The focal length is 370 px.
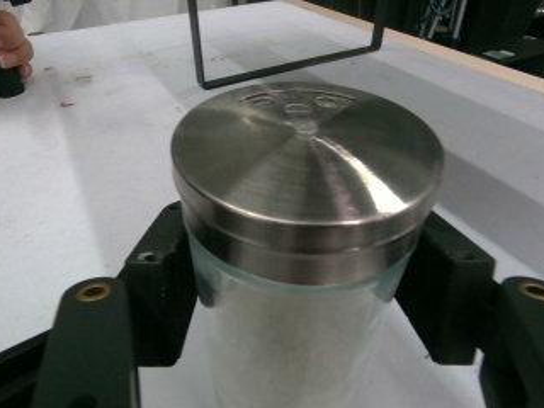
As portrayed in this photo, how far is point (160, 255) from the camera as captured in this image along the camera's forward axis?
73 millimetres

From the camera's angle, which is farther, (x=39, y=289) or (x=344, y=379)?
(x=39, y=289)

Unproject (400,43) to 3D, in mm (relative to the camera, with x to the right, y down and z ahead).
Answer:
(147, -184, 426)

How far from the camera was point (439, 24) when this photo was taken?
214.6 centimetres

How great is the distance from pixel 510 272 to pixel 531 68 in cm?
160.3

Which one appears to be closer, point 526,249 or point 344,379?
point 344,379

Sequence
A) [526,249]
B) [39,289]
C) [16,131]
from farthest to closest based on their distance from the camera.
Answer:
1. [16,131]
2. [526,249]
3. [39,289]

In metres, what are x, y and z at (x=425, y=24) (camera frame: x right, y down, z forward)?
(0.845, -0.988, 2.048)

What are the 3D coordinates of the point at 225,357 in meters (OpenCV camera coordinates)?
(-0.010, 0.034, 0.080)

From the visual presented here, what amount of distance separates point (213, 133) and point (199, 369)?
0.331 feet

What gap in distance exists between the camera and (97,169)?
0.755ft

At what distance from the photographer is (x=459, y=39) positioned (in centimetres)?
214.8

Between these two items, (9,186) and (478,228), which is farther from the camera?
(9,186)

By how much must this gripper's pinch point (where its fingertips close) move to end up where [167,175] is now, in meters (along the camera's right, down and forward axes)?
(-0.069, -0.025, 0.112)

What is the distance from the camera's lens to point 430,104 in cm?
30.6

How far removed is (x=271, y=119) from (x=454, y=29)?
2534 millimetres

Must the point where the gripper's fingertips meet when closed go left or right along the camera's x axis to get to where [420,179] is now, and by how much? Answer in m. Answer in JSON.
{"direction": "right", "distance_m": 0.019}

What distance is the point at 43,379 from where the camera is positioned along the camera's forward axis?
0.048 meters

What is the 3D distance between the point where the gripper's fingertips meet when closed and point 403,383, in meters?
0.073

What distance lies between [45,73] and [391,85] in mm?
329

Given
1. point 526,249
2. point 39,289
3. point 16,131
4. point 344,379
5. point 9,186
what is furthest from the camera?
point 16,131

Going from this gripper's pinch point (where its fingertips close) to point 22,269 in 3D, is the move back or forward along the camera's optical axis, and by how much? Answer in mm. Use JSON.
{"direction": "forward", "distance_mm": 56}

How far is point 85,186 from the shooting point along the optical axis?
21.6cm

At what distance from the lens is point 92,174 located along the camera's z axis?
226 millimetres

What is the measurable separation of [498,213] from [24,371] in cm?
22.0

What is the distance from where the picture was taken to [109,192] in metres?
0.212
